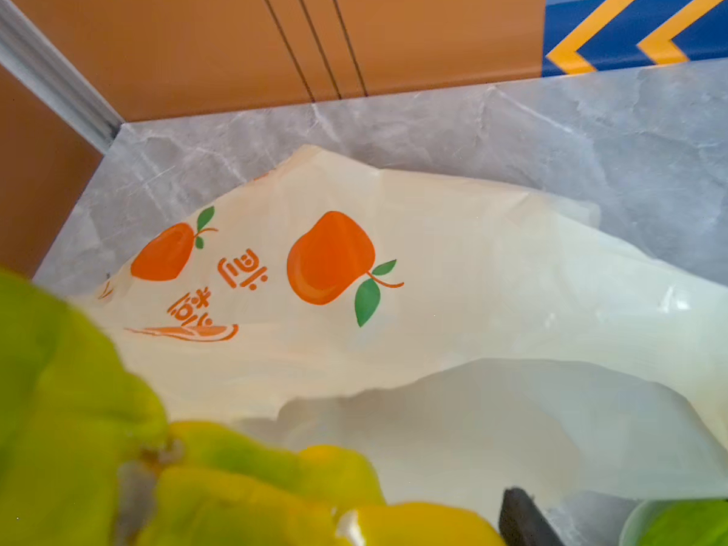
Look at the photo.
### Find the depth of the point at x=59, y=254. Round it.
0.52 metres

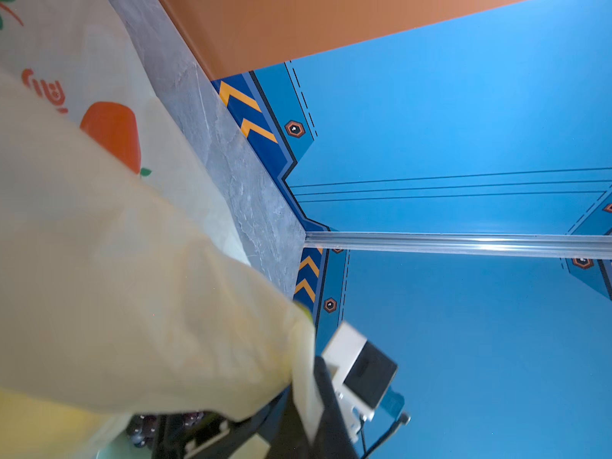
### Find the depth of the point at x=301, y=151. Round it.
0.62 metres

